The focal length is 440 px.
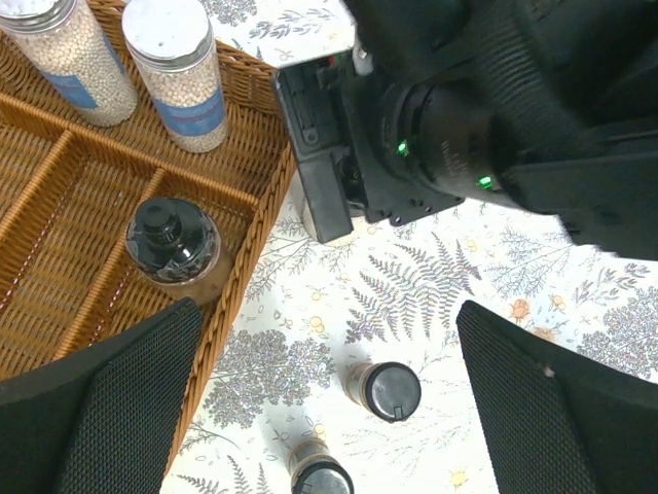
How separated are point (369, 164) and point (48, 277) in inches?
12.48

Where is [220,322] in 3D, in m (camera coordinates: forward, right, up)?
(0.348, -0.085, -0.059)

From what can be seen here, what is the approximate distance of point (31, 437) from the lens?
0.07m

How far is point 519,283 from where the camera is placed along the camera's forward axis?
0.46 m

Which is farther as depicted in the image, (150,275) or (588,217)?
(150,275)

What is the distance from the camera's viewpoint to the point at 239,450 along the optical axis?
382 mm

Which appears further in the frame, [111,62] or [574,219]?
[111,62]

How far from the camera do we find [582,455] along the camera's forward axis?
7.5 cm

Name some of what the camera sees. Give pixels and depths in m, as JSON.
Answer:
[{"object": "wicker tray", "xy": [22, 206], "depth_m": 0.351}, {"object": "black-capped bottle", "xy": [171, 242], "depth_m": 0.291}]

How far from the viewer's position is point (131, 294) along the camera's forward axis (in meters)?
0.39

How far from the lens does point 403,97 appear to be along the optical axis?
200 mm

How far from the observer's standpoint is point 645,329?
46.4 centimetres

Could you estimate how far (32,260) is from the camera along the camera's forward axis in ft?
1.28

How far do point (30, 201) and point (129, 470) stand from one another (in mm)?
339

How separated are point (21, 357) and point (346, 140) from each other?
336mm

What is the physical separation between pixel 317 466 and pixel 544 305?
0.30m

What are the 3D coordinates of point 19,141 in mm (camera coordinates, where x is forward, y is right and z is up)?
(418, -292, 99)

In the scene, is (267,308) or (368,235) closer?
(267,308)
